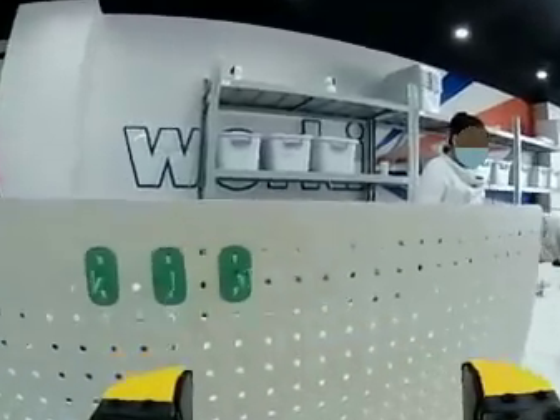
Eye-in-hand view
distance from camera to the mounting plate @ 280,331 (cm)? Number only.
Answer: 28.3
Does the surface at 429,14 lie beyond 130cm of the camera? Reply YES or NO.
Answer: YES
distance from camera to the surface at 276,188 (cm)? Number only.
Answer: 282.8
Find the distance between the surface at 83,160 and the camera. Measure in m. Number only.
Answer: 2.343
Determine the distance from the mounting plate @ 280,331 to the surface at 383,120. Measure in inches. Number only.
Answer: 119.7
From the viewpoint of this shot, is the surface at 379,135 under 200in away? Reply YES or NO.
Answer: YES
